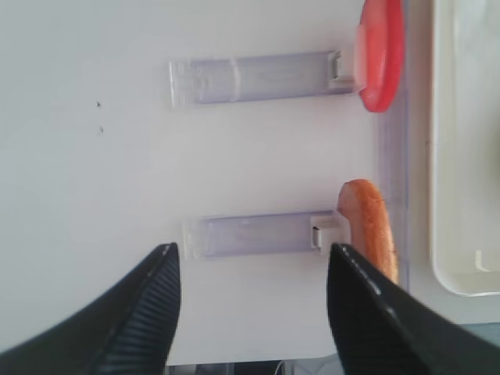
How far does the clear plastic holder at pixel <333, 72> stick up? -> Its top is 5.6 cm up.
